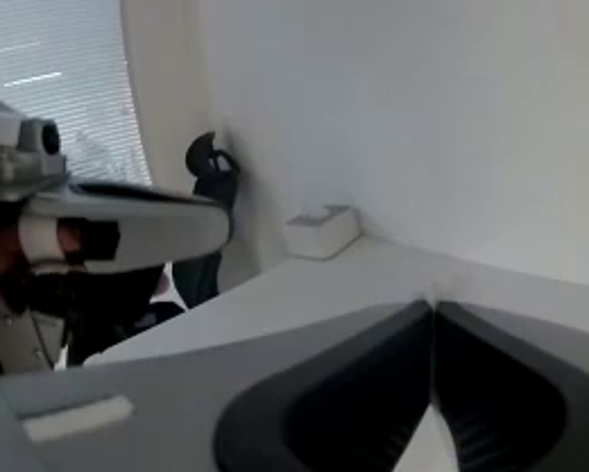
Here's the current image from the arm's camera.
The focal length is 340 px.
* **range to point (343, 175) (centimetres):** 73.7
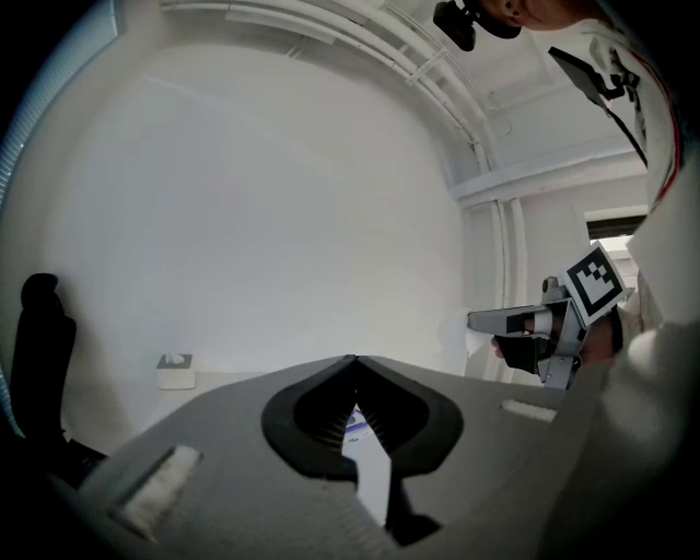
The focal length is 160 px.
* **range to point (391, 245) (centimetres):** 87.9
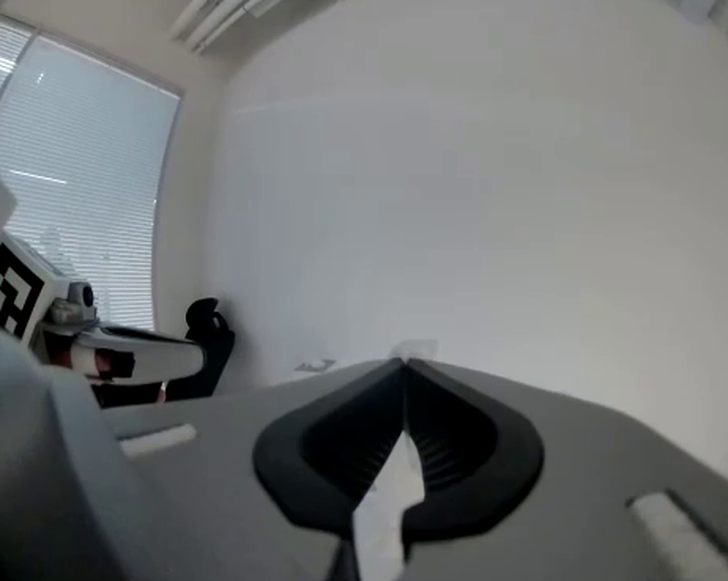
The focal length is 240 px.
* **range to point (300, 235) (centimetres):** 89.6
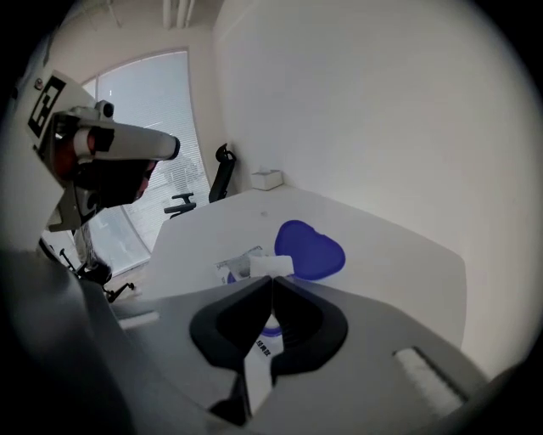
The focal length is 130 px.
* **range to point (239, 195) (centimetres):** 56.5
